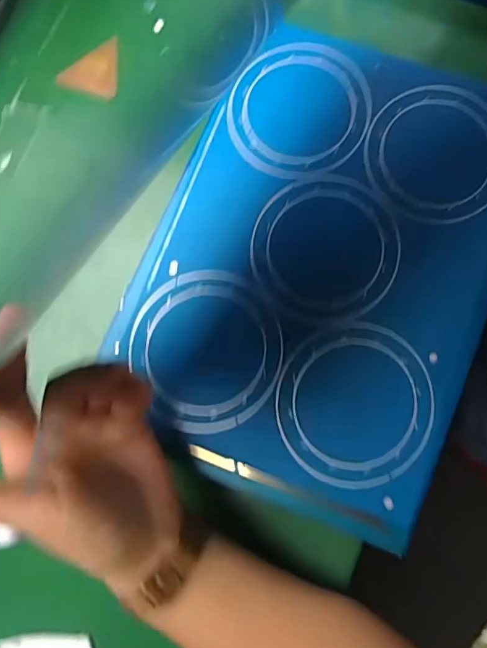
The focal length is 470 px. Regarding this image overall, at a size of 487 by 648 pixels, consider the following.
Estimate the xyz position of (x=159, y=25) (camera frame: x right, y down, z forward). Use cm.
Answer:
(-6.2, -24.3, 37.8)

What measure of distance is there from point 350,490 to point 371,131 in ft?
0.790

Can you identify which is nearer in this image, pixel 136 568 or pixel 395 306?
pixel 136 568

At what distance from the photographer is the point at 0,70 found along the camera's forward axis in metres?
0.403

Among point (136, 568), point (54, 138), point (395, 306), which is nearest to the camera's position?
point (136, 568)

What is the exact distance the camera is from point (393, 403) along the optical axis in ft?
0.982

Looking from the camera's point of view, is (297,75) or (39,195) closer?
(297,75)

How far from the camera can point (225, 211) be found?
0.329 metres

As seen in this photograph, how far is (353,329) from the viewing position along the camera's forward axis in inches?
12.07

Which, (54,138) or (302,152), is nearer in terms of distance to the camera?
(302,152)

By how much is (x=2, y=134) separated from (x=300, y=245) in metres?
0.251

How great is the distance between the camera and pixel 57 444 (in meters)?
0.286

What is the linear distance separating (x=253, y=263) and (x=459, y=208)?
0.146m

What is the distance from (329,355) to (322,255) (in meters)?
0.068

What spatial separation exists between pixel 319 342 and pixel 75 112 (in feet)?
0.869

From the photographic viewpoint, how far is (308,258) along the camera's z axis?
31.7 centimetres

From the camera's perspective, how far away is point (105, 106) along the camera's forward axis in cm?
38.4

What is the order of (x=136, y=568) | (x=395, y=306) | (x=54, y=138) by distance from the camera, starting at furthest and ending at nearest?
1. (x=54, y=138)
2. (x=395, y=306)
3. (x=136, y=568)

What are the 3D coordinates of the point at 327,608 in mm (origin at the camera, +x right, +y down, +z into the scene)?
(55, 166, 295)

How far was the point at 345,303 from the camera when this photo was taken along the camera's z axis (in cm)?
30.8

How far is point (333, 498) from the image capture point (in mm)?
304

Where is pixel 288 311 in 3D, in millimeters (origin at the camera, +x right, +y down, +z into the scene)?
(35, -11, 316)

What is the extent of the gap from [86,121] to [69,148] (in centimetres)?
2.5
